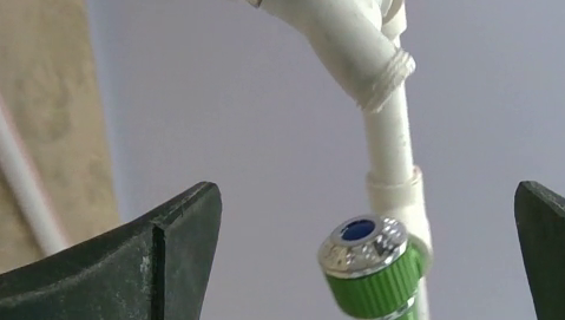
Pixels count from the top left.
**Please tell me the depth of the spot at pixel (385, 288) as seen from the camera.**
Roughly 20.0 centimetres from the viewpoint.

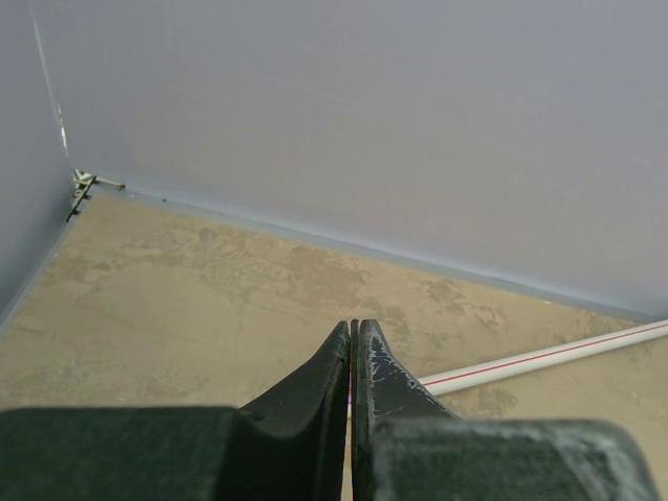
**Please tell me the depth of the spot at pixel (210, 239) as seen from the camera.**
Roughly 61.5 centimetres from the viewpoint.

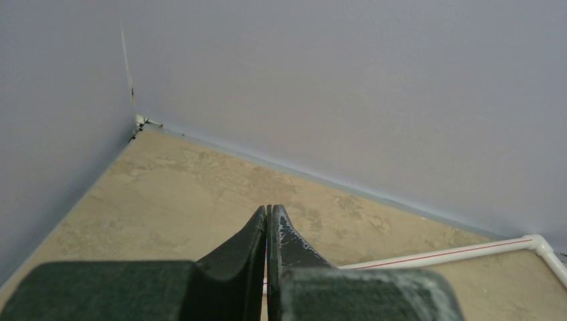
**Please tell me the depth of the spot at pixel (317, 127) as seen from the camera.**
Roughly 59.5 centimetres from the viewpoint.

